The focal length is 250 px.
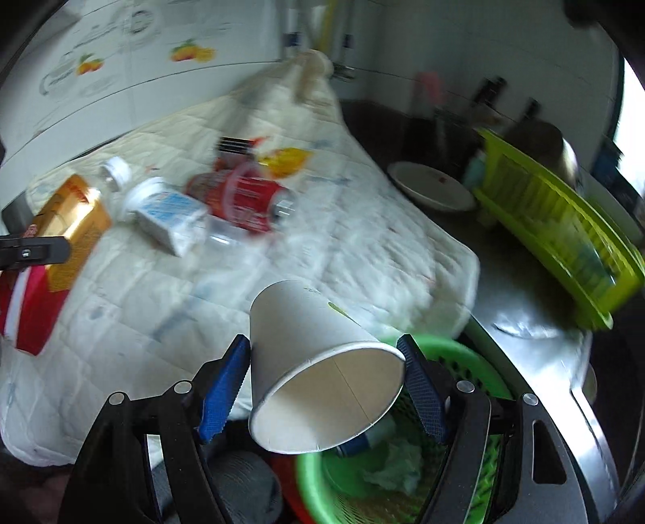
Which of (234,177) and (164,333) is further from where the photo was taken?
(234,177)

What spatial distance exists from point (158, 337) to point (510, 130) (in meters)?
0.64

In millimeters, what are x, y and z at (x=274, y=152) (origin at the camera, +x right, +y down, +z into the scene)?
(-84, -216, 398)

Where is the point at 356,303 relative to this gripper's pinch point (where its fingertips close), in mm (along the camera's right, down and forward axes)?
(34, -6, 123)

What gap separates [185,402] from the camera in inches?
2.55

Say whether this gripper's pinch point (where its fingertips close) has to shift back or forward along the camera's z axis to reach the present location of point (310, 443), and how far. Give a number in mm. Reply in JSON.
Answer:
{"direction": "back", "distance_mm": 26}

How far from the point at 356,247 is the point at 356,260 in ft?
0.07

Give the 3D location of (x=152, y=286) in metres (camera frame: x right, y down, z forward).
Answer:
(-0.192, 0.014, 0.235)

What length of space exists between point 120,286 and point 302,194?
0.977 ft

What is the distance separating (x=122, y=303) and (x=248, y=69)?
53.7 centimetres

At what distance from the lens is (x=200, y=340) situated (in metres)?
0.20

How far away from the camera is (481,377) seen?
247mm

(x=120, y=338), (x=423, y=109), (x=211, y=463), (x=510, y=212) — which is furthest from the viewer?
(x=423, y=109)

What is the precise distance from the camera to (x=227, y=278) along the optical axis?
255mm

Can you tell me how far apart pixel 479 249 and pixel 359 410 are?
36.0 cm

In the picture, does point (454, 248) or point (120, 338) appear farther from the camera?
point (454, 248)

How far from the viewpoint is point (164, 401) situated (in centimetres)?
6.3

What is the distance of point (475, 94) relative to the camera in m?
0.49

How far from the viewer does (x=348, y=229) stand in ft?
1.08

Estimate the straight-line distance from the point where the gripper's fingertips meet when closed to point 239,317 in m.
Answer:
0.13

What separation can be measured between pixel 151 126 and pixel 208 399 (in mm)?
553

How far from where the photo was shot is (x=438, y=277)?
285 millimetres

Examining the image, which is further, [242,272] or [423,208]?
[423,208]

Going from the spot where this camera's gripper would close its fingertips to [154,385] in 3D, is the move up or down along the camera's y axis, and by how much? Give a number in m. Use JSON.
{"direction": "down", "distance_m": 0.062}

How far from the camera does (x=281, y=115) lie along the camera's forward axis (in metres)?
0.42

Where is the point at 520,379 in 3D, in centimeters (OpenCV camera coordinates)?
(24.3, 12.9, 21.1)

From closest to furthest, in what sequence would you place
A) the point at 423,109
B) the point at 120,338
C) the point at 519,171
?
the point at 120,338, the point at 519,171, the point at 423,109
